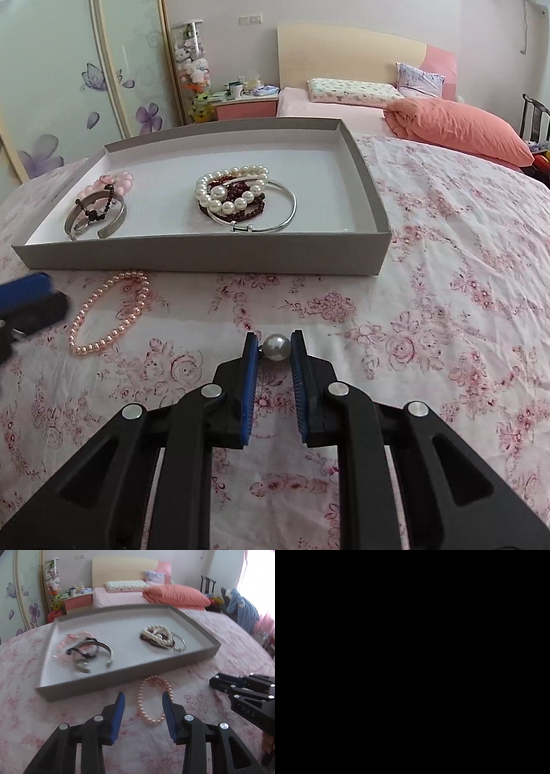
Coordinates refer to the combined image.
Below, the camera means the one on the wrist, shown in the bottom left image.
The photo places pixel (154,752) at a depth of 4.1in.
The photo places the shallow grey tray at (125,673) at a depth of 5.7in.
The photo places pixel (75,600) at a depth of 56.9in.
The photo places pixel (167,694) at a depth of 4.4in.
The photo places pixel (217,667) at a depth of 7.9in.
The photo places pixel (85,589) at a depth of 60.4in.
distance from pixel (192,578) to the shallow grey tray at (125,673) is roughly 121.7in
